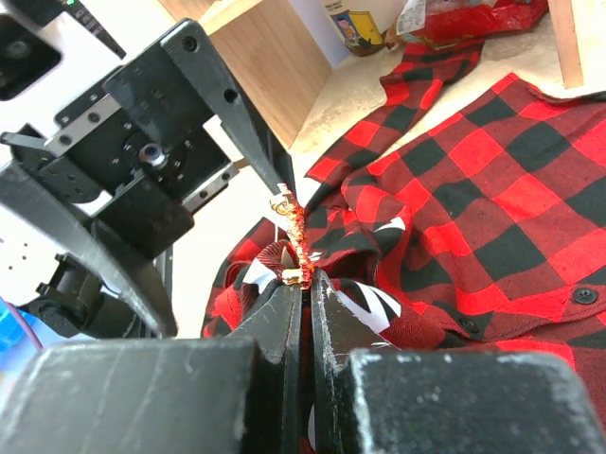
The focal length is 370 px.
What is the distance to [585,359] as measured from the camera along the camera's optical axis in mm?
205

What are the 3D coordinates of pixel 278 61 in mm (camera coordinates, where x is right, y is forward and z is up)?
(-49, 577, 267)

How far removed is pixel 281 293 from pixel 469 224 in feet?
0.824

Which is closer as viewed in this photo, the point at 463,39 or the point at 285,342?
the point at 285,342

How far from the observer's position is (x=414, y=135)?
434 millimetres

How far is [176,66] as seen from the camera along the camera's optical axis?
195 mm

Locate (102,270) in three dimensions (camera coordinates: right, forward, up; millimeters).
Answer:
(-110, 196, -20)

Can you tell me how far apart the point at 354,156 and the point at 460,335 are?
26.8 cm

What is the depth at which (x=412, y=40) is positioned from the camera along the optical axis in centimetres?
51.2

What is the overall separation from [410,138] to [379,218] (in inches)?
6.27

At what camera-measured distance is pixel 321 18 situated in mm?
625

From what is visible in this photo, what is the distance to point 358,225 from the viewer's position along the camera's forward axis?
368mm

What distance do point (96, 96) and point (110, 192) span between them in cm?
5.7

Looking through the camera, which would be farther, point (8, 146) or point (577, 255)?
point (577, 255)

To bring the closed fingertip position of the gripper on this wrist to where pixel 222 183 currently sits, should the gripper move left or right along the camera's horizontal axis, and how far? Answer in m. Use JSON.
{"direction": "left", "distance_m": 0.058}

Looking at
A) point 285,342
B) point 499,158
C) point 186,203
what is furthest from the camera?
point 499,158

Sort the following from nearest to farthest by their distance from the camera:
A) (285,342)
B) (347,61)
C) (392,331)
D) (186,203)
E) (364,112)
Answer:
(285,342)
(392,331)
(186,203)
(364,112)
(347,61)

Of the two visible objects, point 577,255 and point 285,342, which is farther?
point 577,255

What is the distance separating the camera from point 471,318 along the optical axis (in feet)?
0.888

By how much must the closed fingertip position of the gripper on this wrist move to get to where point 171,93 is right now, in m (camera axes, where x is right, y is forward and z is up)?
(-0.075, 0.055, 0.095)

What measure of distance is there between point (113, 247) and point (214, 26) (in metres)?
0.340

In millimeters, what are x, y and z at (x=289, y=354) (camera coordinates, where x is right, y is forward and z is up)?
(-4, 69, -23)

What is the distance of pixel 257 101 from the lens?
0.551m

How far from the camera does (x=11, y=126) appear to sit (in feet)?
0.627

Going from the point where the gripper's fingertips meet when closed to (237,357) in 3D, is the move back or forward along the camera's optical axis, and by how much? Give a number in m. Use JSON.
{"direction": "back", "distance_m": 0.115}

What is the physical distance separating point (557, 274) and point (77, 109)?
315mm

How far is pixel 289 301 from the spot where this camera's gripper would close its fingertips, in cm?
4.4
